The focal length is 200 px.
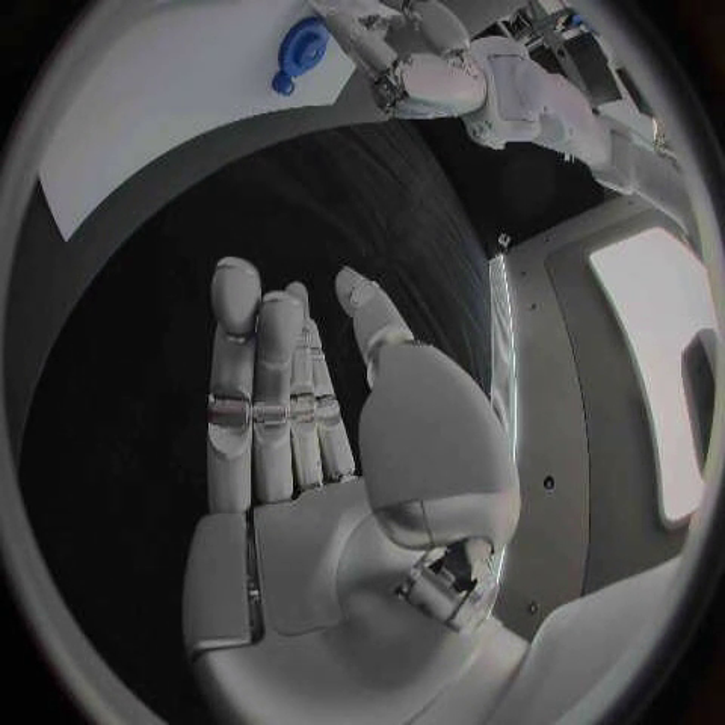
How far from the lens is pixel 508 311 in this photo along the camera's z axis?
6.584 feet

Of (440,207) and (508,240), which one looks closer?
(440,207)

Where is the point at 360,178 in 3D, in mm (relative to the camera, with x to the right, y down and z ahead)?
(19, -822, 968)

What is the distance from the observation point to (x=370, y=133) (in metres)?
1.134

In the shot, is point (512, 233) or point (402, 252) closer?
point (402, 252)

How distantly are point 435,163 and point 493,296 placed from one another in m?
1.561

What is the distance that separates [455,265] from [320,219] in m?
1.335

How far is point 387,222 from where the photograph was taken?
3.443 feet

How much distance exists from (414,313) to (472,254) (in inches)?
64.35

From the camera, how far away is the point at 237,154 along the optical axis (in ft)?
0.615

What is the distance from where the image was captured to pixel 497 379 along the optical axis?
1.769m

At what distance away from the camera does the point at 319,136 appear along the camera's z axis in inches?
32.60

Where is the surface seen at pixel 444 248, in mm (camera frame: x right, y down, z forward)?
(732, -753, 1501)

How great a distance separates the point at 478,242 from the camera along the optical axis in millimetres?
2417

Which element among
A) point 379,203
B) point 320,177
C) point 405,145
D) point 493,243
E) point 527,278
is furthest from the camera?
point 493,243

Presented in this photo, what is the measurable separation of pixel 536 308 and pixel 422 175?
63.05 inches

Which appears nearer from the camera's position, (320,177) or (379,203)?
(320,177)

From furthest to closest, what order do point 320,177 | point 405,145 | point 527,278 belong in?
1. point 527,278
2. point 405,145
3. point 320,177

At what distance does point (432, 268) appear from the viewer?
1.291m

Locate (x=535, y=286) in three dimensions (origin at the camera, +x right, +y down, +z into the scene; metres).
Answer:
(2.019, -0.682, 1.712)

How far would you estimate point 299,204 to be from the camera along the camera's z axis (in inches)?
27.74

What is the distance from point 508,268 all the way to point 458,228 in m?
1.046

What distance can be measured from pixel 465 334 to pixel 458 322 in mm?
138
